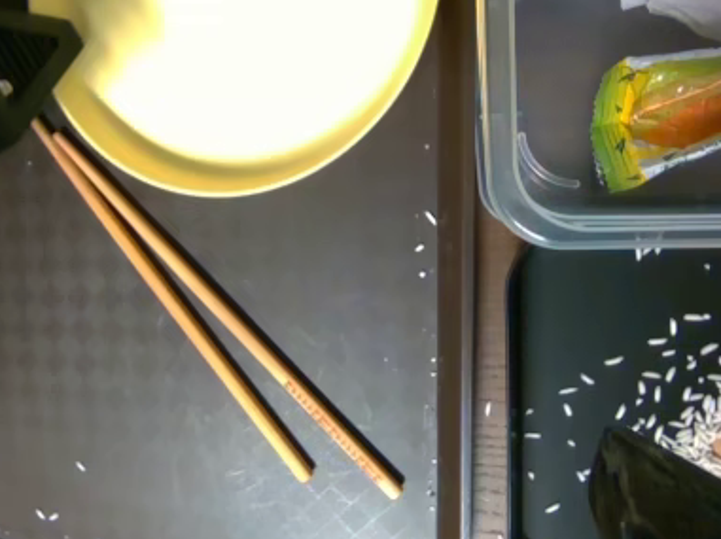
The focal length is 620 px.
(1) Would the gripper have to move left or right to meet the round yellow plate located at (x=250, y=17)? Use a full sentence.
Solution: With respect to the fingers, the round yellow plate is located on the left.
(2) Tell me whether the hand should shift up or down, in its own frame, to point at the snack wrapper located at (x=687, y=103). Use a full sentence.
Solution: To aim directly at the snack wrapper located at (x=687, y=103), the end effector must shift, in its own frame, up.
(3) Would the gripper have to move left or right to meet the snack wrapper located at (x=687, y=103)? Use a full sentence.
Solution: With respect to the fingers, the snack wrapper located at (x=687, y=103) is located on the right.
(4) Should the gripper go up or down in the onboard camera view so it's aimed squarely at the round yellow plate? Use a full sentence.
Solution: To be aimed dead at the round yellow plate, I should move in my camera view up.
